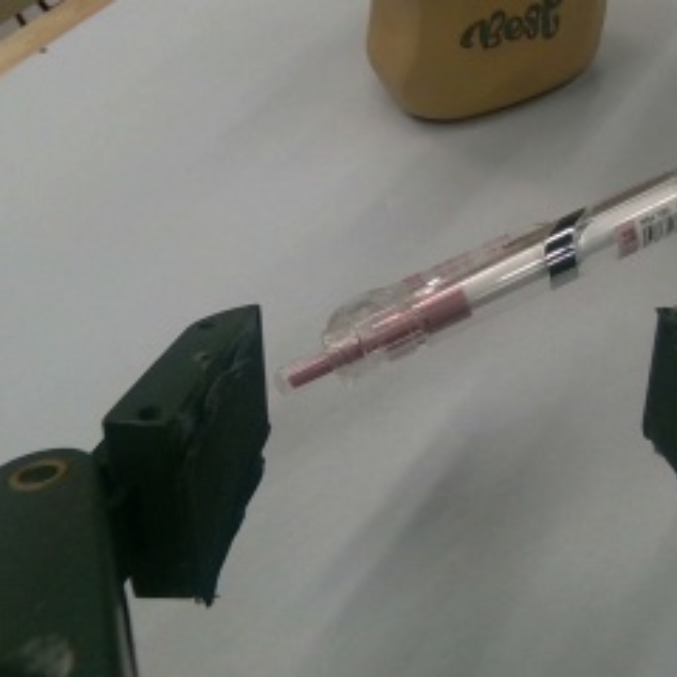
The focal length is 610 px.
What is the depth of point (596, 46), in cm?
21.7
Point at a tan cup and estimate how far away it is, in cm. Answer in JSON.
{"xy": [466, 55], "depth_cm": 19.8}
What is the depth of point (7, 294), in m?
0.219
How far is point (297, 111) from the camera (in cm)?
24.9
